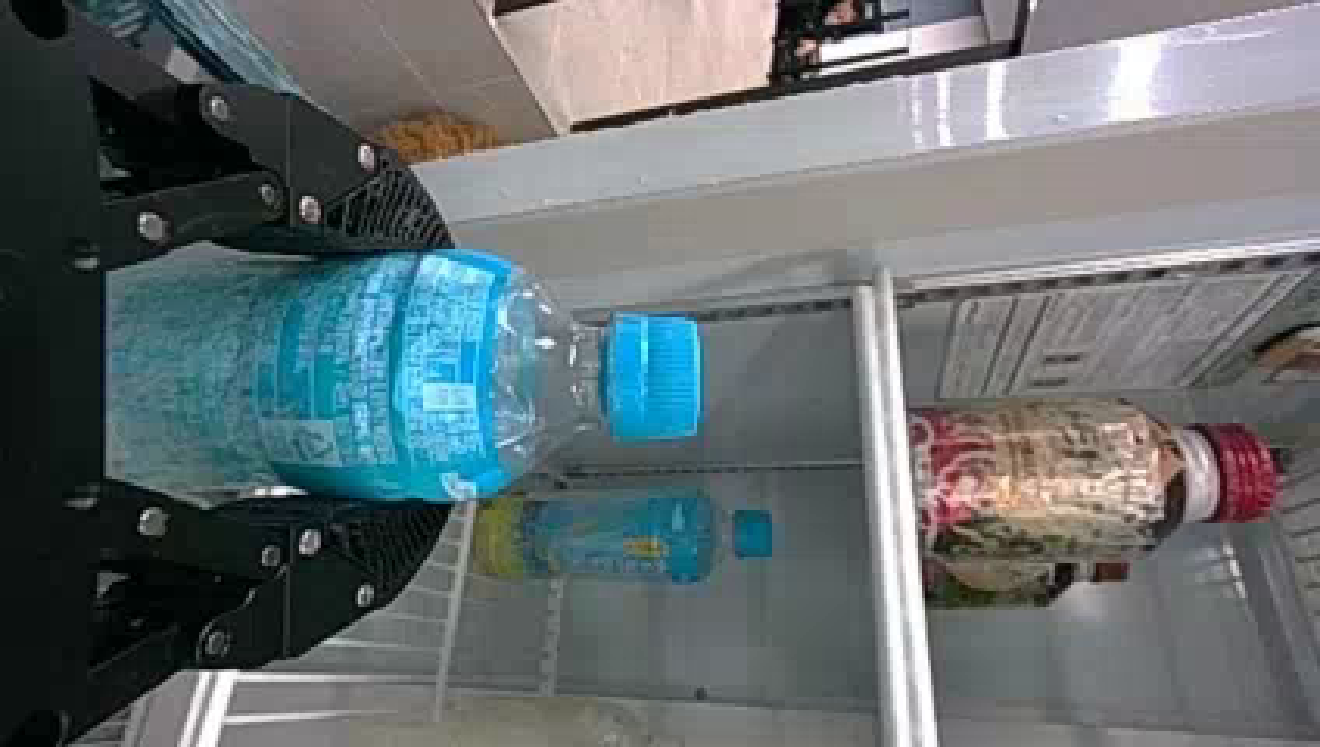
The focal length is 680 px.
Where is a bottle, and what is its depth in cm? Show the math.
Position in the image: (387, 378)
Edge pixels: (404, 253), (404, 496)
Size in the image = 496 − 253 = 243 px
Real size ≈ 5.5 cm
Depth = focal length × real size ÷ size in the image = 680 × 5.5 ÷ 243 = 15.4 cm
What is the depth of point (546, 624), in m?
0.59
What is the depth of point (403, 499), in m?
0.16
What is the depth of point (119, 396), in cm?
15.3
